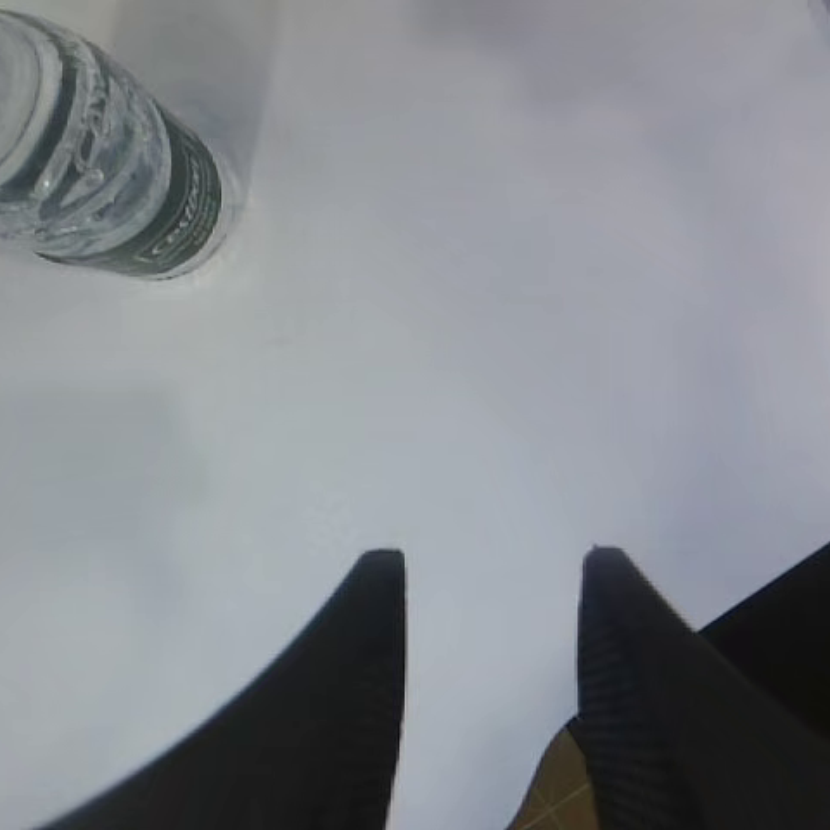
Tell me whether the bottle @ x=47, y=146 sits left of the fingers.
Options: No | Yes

Yes

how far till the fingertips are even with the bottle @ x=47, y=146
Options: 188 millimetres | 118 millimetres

118 millimetres

